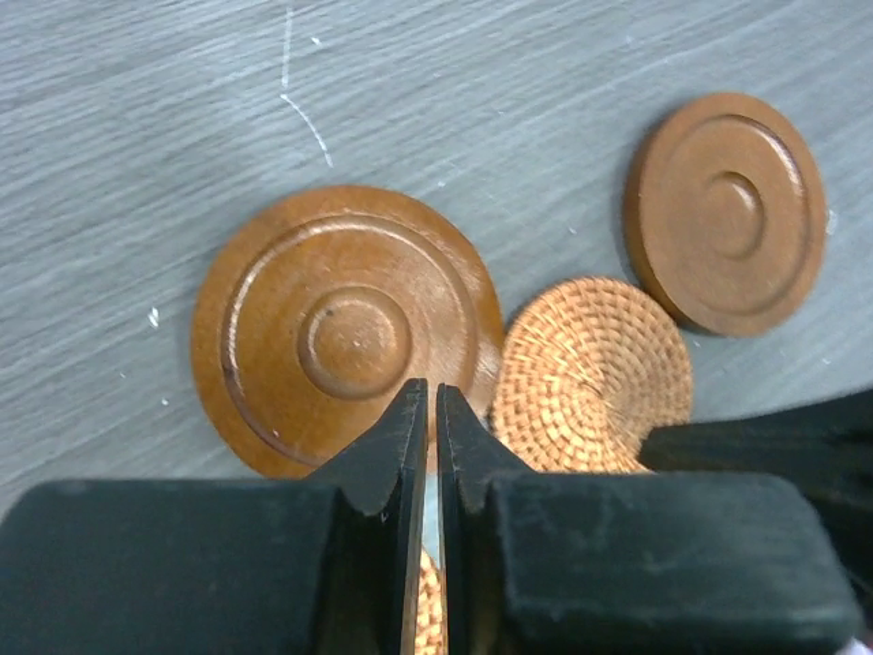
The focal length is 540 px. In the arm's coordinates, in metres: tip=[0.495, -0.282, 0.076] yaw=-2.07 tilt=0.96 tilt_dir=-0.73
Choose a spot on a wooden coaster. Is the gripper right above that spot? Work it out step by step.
Wooden coaster: at (348, 328)
Going straight down, the gripper lands at: (386, 379)
Gap right in the picture ≈ -0.015 m
Gap up in the picture ≈ 0.019 m
Picture right, in the arm's axes = (cos(yaw), sin(yaw)) = (cos(-2.07), sin(-2.07)) = (-0.479, -0.878)
Picture up, in the arm's axes = (-sin(yaw), cos(yaw)) = (0.878, -0.479)
Move = gap right × picture right + gap up × picture up = -0.015 × (-0.479, -0.878) + 0.019 × (0.878, -0.479) = (0.024, 0.004) m
New position = tip + move = (0.495, -0.282) + (0.024, 0.004) = (0.519, -0.278) m
Distance to move = √(0.024² + 0.004²) = 0.024 m
Lined up (within 0.02 m)? 0.024 ≥ 0.02, so no
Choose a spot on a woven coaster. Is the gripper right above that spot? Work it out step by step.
Woven coaster: at (589, 375)
Going straight down, the gripper lands at: (386, 379)
Gap right in the picture ≈ 0.085 m
Gap up in the picture ≈ 0.002 m
Picture right, in the arm's axes = (cos(yaw), sin(yaw)) = (cos(-2.07), sin(-2.07)) = (-0.479, -0.878)
Picture up, in the arm's axes = (-sin(yaw), cos(yaw)) = (0.878, -0.479)
Move = gap right × picture right + gap up × picture up = 0.085 × (-0.479, -0.878) + 0.002 × (0.878, -0.479) = (-0.039, -0.076) m
New position = tip + move = (0.495, -0.282) + (-0.039, -0.076) = (0.456, -0.358) m
Distance to move = √((-0.039)² + (-0.076)²) = 0.085 m
Lined up (within 0.02 m)? 0.085 ≥ 0.02, so no
